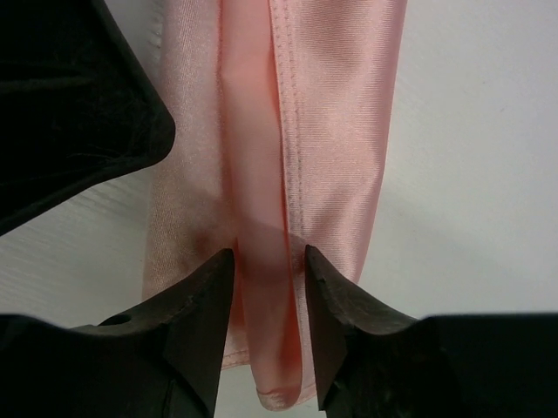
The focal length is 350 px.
(1) What is the current distance between the fingertips and the cloth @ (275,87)? Answer in centimetres.
Solution: 7.2
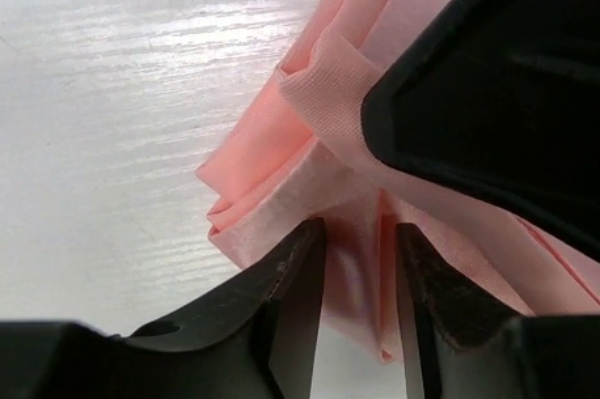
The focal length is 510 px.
(2) What is the current distance between the fingertips and the cloth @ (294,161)? Answer in centimetres.
Solution: 2.9
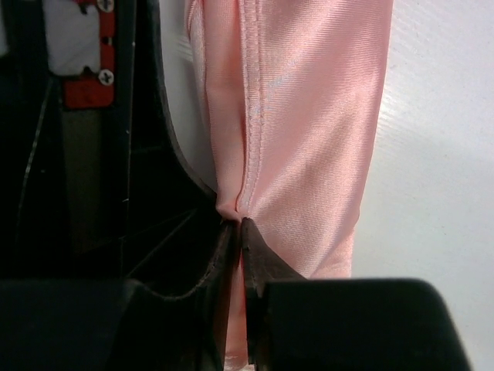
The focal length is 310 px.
(3) What is the current distance between the fingertips and the cloth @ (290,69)? Answer in centimetres.
Solution: 7.6
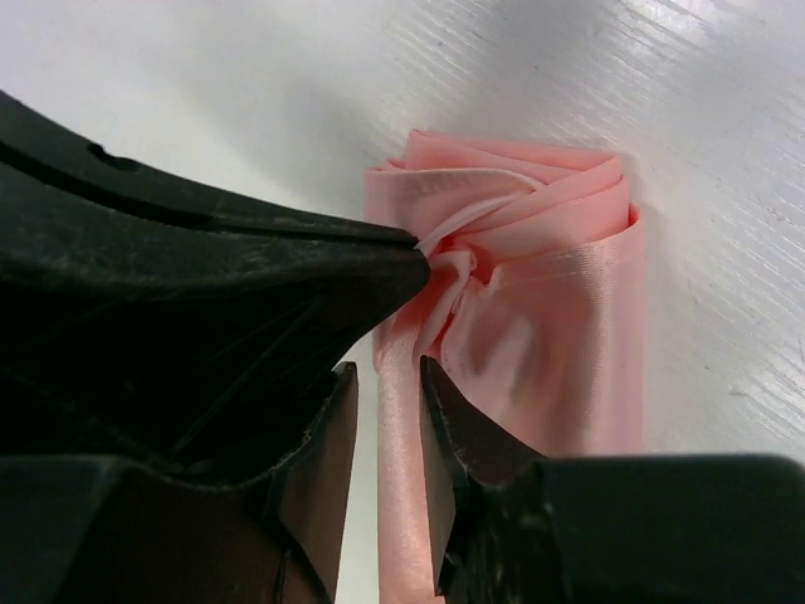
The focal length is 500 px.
(4) What is the current distance between the fingertips and the cloth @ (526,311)? Answer in centimetres.
Solution: 4.4
